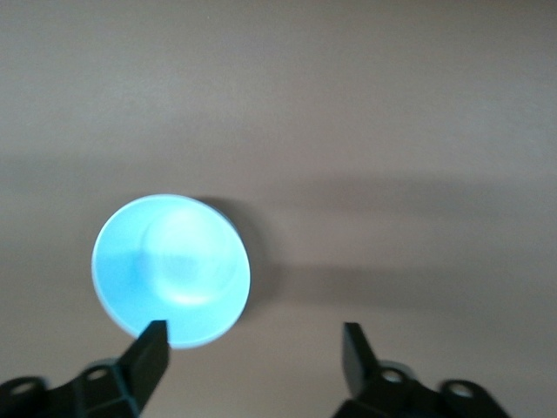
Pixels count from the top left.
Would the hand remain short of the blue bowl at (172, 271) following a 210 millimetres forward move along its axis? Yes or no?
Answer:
no
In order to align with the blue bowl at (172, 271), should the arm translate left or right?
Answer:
left
